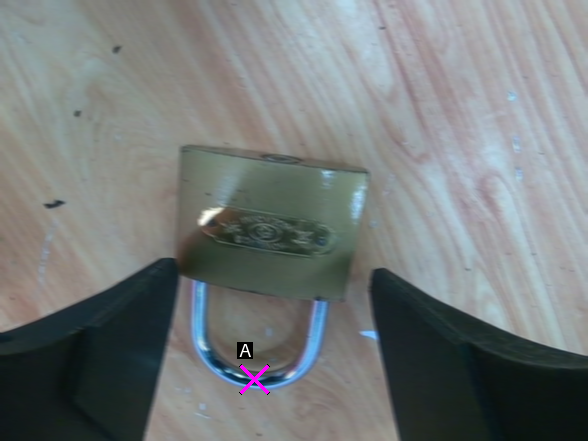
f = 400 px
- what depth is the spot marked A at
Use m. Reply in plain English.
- Seen from the camera, the spot marked A lies at a depth of 0.18 m.
